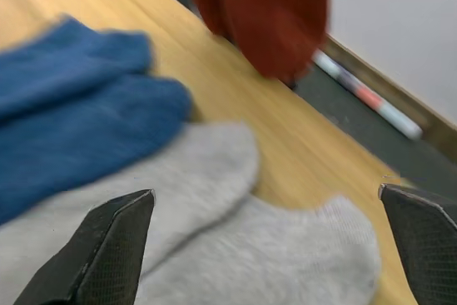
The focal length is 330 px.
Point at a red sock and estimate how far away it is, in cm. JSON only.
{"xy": [261, 10], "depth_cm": 23.7}
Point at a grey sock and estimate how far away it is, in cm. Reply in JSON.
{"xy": [257, 290], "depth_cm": 16.1}
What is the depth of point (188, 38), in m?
0.277
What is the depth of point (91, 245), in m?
0.067
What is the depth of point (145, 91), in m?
0.217
